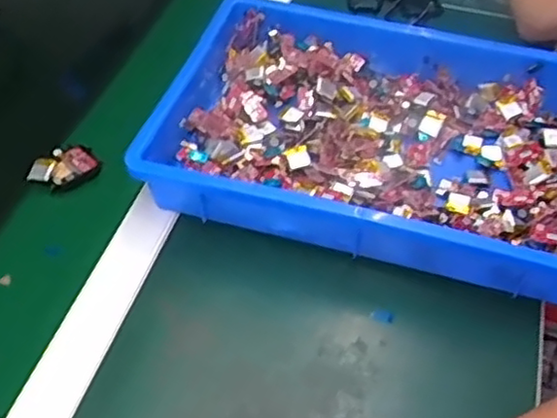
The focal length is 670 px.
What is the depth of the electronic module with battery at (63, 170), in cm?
58.8
